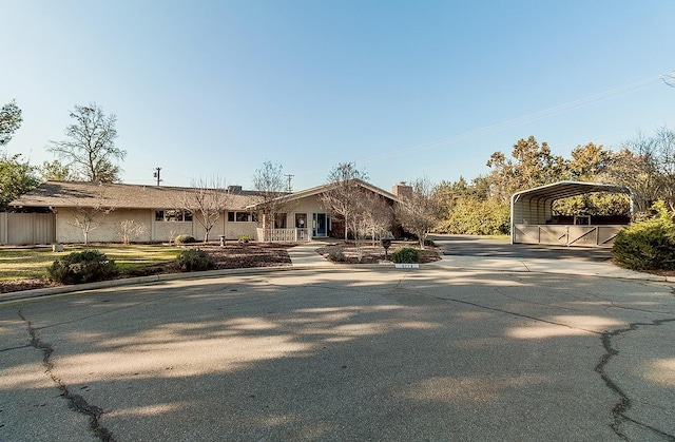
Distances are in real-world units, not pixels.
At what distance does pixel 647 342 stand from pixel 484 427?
3646 mm

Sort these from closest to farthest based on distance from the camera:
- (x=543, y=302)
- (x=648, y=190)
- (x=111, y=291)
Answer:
(x=543, y=302), (x=111, y=291), (x=648, y=190)

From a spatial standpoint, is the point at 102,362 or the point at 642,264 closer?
the point at 102,362

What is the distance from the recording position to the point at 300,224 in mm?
27297

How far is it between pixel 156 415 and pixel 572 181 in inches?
950

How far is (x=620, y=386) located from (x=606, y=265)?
11.9m

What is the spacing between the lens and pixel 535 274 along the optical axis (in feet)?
36.7

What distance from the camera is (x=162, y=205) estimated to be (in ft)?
80.3

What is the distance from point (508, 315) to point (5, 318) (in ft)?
28.6

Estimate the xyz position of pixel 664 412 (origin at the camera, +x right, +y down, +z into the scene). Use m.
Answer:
(2.70, 1.58, 2.91)

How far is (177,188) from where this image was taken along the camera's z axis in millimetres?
29719

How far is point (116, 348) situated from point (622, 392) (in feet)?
18.6

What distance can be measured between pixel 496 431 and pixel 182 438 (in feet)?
7.58

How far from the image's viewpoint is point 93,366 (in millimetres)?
3994

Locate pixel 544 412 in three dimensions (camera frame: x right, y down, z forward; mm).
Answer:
(1705, 1579, 2904)

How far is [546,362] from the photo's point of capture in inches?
157

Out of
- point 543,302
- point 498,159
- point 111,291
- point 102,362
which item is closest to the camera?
point 102,362

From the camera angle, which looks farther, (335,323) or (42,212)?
(42,212)

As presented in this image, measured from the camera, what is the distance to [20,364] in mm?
4078

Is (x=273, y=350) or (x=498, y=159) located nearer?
(x=273, y=350)

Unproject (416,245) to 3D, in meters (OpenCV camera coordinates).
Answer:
(4.88, 1.51, 21.92)

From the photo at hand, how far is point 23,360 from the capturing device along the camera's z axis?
4.20m

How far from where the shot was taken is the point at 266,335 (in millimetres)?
5035
